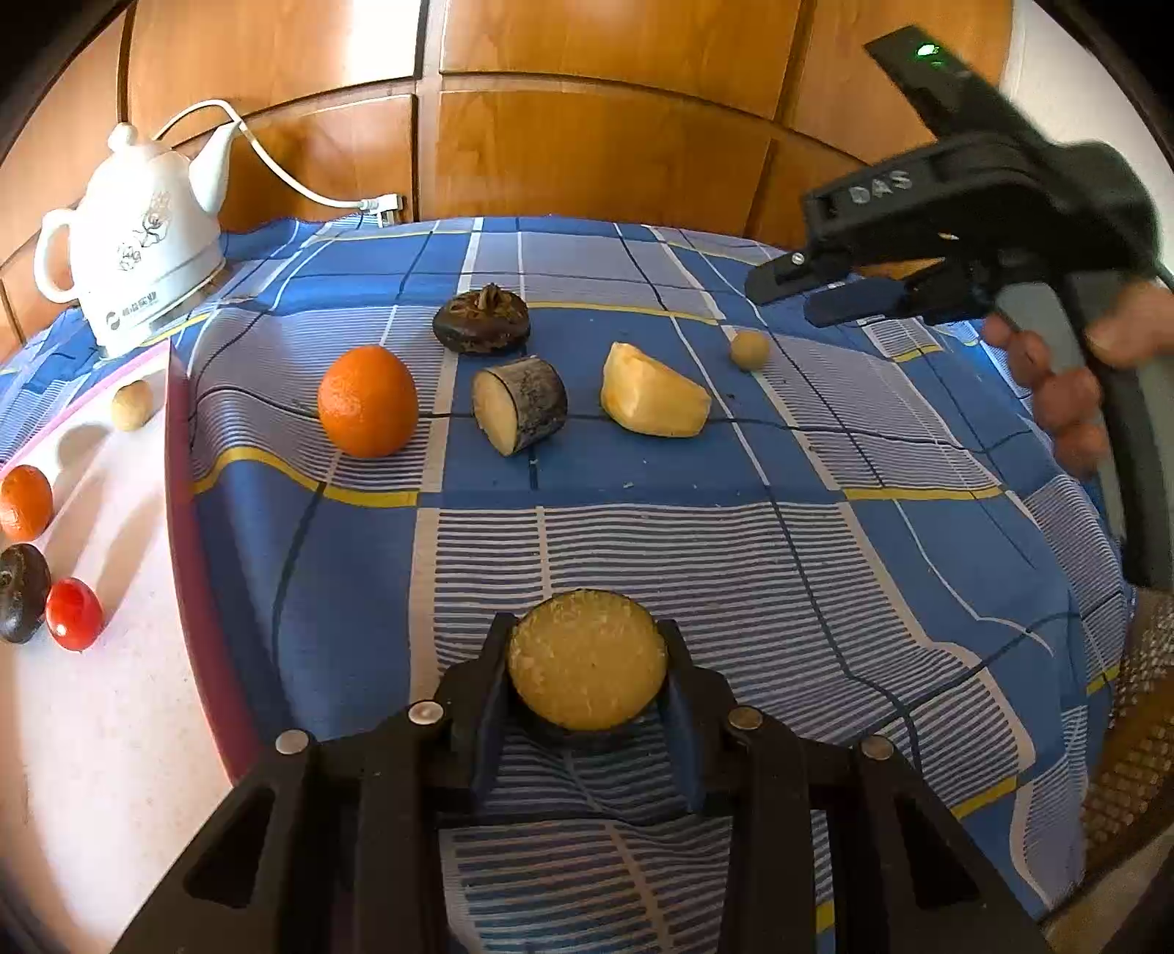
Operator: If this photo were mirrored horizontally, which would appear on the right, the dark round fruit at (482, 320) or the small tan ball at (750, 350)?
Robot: The dark round fruit.
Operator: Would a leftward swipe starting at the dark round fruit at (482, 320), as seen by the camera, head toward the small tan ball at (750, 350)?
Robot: No.
